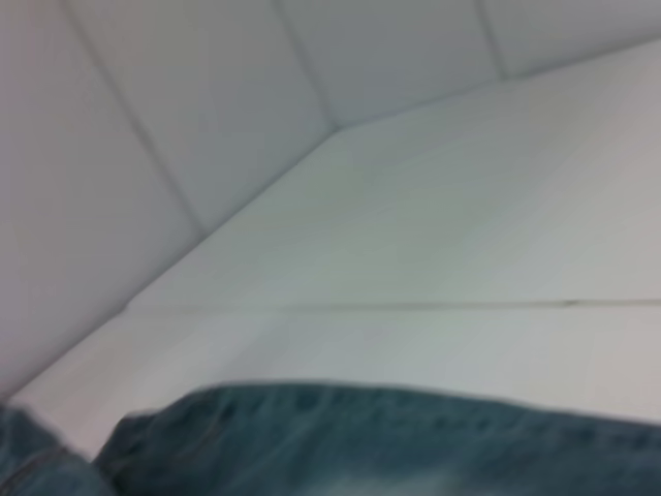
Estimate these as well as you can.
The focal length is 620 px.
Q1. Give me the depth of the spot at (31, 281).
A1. 85.5 centimetres.

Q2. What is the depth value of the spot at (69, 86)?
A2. 89.2 centimetres.

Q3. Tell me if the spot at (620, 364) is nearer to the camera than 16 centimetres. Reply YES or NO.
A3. NO.

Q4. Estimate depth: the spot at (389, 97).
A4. 114.3 centimetres.

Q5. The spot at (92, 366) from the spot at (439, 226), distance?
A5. 47.4 centimetres.

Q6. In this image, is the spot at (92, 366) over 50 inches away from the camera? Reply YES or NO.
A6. NO.

